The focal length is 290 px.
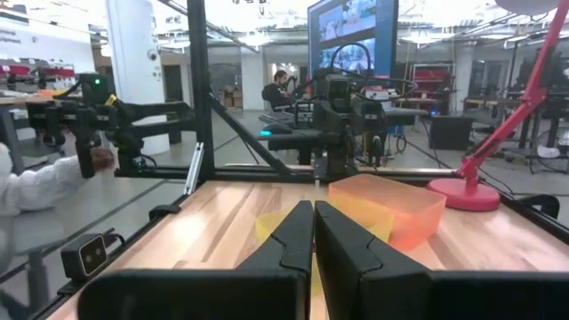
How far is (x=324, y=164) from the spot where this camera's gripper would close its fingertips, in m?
0.682

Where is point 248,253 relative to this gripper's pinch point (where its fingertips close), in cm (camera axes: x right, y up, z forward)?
(-7.2, -12.8, 34.9)

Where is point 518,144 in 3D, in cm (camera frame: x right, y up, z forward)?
(314.7, 23.7, 387.7)

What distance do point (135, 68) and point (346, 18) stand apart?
316.5 centimetres

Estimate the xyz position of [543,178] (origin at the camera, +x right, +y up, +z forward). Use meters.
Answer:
(2.899, -0.185, 3.226)

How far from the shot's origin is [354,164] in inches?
30.58

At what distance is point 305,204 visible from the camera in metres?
0.102

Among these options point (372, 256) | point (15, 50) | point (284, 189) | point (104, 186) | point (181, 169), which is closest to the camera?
point (372, 256)

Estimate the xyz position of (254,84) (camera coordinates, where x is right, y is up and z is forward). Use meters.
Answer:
(-0.489, 1.171, 4.390)

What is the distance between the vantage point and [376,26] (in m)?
1.048

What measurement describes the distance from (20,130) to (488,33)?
19.462 ft

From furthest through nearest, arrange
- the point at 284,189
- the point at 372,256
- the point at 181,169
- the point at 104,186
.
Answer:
the point at 104,186
the point at 181,169
the point at 284,189
the point at 372,256

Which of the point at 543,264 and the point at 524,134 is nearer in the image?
the point at 543,264

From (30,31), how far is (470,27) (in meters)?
6.362

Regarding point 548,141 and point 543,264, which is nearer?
point 543,264

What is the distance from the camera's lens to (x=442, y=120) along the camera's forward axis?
12.357 feet

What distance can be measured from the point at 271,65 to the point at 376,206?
13.981 feet

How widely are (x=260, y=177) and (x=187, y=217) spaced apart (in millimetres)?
264

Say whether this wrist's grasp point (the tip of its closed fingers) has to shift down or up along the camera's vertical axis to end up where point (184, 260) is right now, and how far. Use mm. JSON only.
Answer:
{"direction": "down", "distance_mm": 133}

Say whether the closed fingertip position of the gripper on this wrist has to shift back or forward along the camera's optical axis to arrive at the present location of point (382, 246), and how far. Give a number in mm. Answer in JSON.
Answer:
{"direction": "back", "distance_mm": 40}

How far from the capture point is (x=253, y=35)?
4.348 m

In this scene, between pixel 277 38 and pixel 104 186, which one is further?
pixel 277 38

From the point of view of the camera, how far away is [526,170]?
3.514 m

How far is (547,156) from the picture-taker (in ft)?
11.812

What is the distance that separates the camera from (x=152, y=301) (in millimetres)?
36

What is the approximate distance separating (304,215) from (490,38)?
5.261m

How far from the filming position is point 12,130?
2.545m
